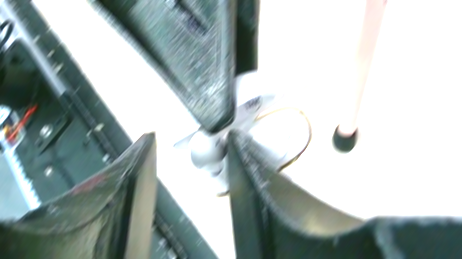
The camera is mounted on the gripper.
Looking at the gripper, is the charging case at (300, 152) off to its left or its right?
right
